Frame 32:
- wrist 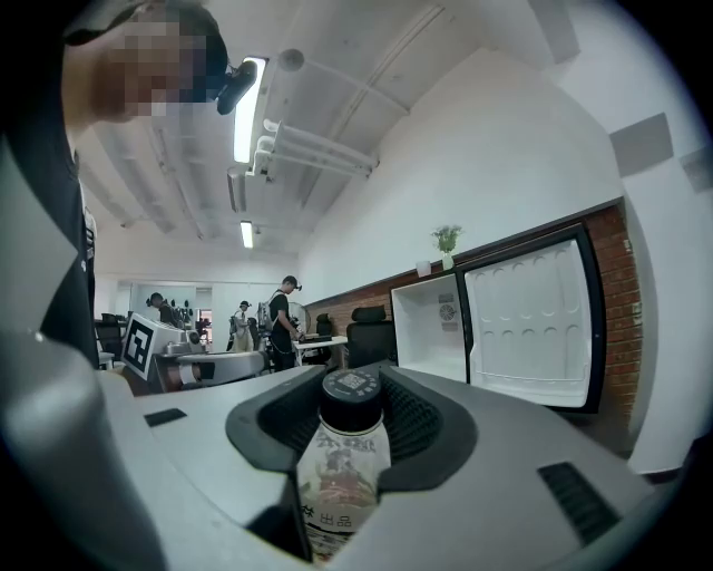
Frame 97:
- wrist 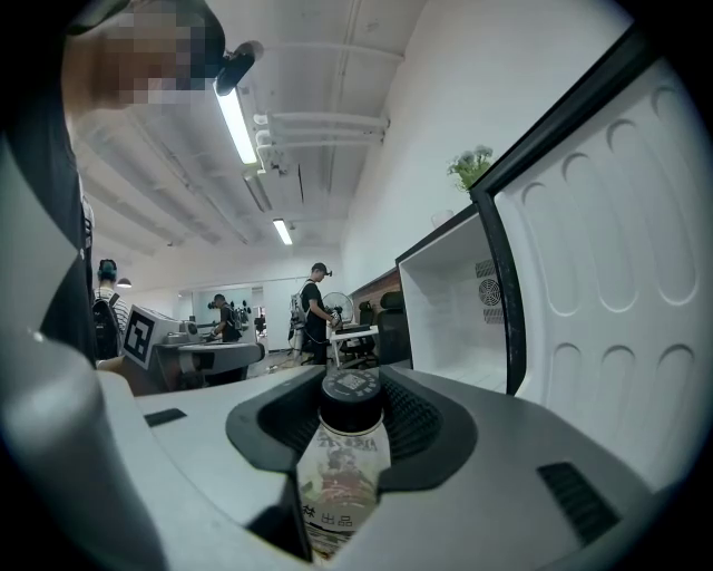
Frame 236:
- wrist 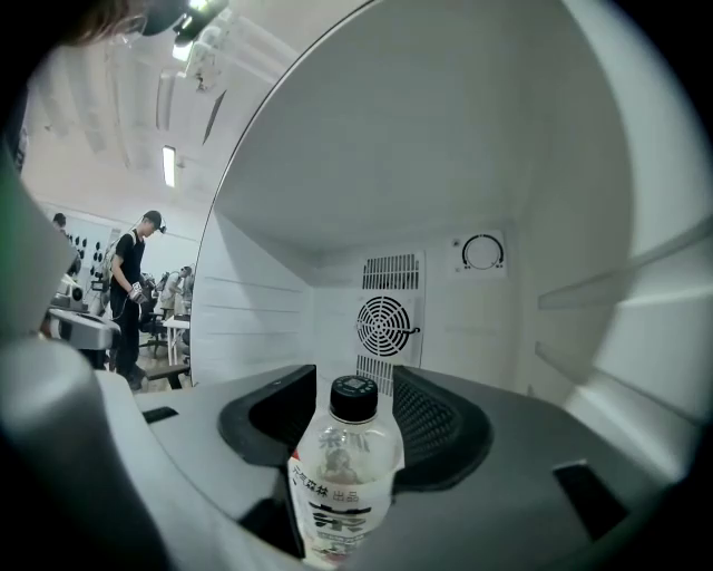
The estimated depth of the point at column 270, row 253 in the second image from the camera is 5.12 m.
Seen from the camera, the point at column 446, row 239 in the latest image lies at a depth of 0.20 m.
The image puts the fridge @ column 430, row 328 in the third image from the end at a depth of 0.92 m.
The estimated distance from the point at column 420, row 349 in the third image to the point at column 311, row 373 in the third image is 0.16 m.
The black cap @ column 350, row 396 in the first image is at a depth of 0.08 m.
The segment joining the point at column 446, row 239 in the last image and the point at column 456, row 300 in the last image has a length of 0.08 m.
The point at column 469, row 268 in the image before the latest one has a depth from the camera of 0.52 m.
